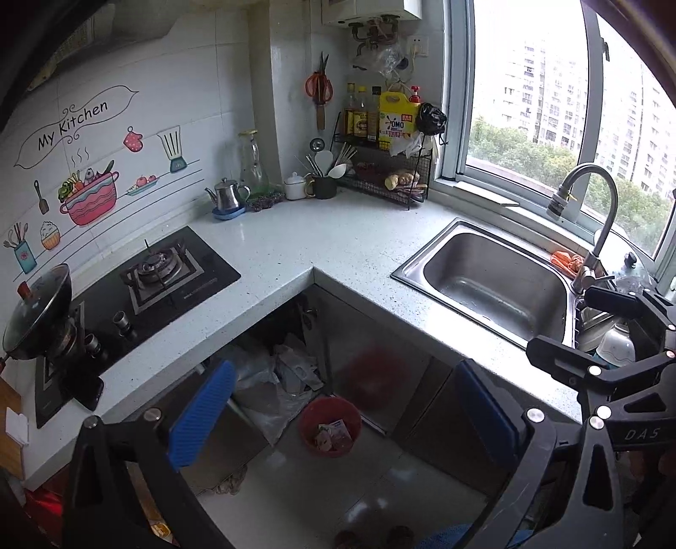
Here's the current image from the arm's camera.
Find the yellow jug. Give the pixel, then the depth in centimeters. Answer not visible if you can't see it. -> (395, 120), 69.4 centimeters
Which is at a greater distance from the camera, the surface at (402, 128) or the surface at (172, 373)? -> the surface at (402, 128)
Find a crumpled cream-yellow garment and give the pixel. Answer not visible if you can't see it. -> not visible
